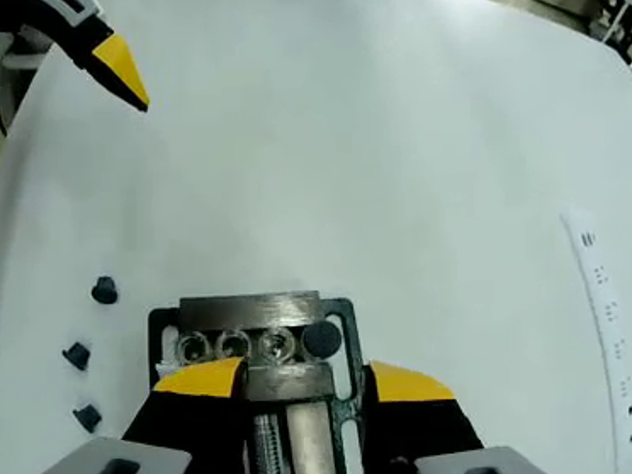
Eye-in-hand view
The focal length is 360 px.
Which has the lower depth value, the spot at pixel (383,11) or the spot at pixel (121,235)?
The spot at pixel (121,235).

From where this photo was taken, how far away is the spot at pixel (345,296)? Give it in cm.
Approx. 25.4 cm.

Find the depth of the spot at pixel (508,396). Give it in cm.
Approx. 23.8 cm.

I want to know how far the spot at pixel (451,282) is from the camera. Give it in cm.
Approx. 27.2 cm.

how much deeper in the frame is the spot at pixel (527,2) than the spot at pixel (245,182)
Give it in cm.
Approx. 213.7 cm.

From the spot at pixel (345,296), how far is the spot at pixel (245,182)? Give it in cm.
Approx. 11.8 cm.

